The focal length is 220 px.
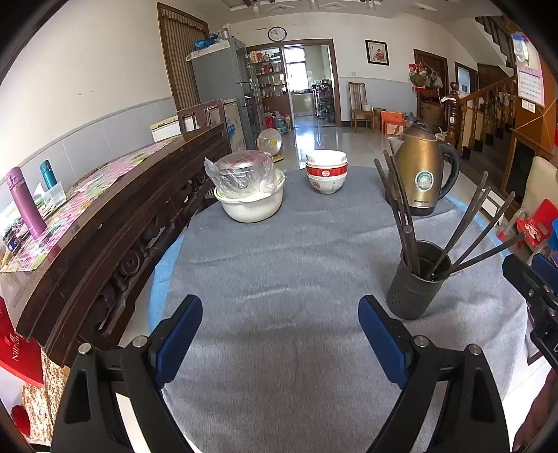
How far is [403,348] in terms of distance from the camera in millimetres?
66

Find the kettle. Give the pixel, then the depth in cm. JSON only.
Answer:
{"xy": [422, 174], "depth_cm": 40.6}

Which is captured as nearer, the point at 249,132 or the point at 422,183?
the point at 422,183

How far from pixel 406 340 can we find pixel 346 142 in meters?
3.571

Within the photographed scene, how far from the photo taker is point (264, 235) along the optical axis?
1.614ft

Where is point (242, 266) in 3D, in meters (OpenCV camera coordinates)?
(-0.073, 0.054, 0.425)

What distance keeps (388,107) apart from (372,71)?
85.9cm

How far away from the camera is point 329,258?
408 mm

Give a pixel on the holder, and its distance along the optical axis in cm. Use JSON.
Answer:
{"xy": [417, 282], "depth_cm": 22.6}

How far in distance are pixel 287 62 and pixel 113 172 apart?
4.667 m

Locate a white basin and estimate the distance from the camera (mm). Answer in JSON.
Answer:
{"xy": [249, 200], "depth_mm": 462}

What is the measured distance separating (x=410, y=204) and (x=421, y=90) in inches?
197.76

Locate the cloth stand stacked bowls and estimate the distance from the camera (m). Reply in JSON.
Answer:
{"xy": [327, 173], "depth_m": 0.532}

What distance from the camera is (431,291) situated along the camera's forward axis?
22.6 centimetres

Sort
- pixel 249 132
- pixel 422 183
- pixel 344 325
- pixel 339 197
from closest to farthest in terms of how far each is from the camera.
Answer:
pixel 344 325 < pixel 422 183 < pixel 339 197 < pixel 249 132

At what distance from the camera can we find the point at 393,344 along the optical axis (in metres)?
0.070

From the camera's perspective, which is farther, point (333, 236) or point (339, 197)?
point (339, 197)

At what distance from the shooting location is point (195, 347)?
292 millimetres

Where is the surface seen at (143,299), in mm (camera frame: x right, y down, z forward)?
(-299, 134, 395)

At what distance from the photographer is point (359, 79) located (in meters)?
3.288

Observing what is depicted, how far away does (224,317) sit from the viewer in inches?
13.20
